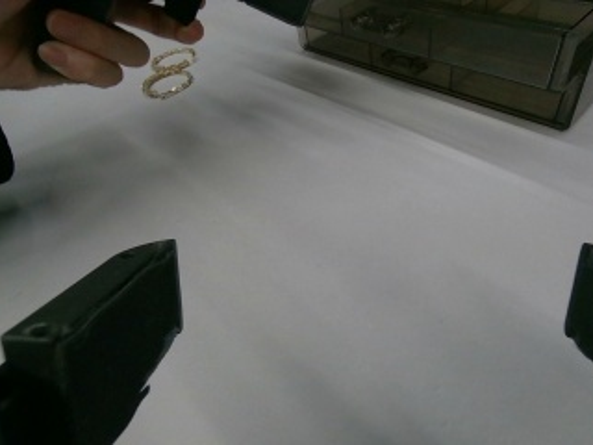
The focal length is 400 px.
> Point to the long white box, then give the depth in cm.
This photo doesn't show any long white box.
